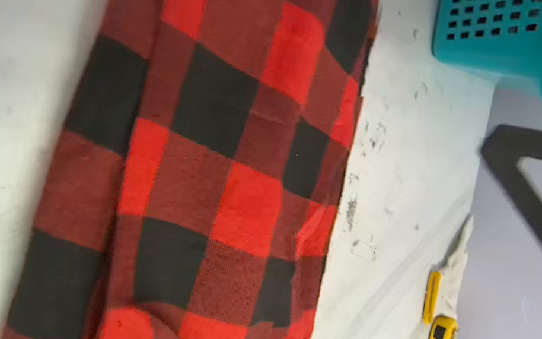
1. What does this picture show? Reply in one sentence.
A red and black checked cloth lies on a scuffed white surface, with part of a teal perforated plastic container and some small yellow items near the edges.
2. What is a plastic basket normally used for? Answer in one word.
Storage
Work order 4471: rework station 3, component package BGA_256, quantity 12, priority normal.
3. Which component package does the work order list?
BGA_256
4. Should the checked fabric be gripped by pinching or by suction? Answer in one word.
Pinching
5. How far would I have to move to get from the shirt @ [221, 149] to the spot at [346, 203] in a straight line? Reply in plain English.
Around 7.2 inches.
